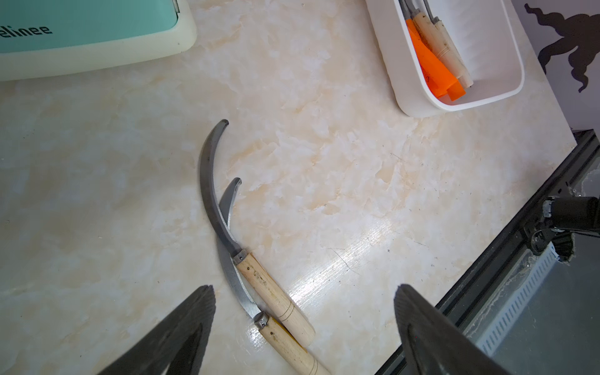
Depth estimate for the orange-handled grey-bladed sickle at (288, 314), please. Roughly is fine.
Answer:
about 248 mm
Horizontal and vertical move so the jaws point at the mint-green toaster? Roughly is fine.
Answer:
223 mm left / 110 mm up
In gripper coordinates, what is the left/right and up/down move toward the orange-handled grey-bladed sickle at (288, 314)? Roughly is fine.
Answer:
16 mm left / 158 mm down
